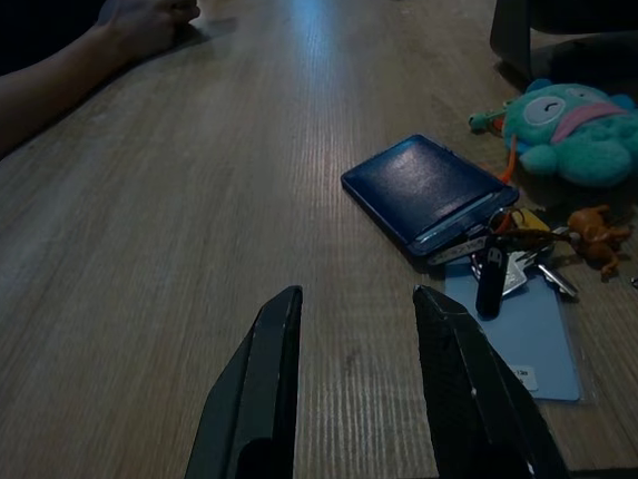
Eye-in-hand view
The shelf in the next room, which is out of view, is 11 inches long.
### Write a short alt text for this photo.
A robot gripper reaches over a dim wooden table with keys, a dark blue holder and a plush toy on it.

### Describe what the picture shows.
Two dark gripper fingers point across a wood-grain table towards a bunch of keys, a dark blue holder, a light blue card-like item and a teal plush toy, with someone's arm resting at the upper left.

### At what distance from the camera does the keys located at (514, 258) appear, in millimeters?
I'd estimate 226 mm.

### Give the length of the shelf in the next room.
The shelf is 11 inches long.

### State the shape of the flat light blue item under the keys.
It is rectangular.

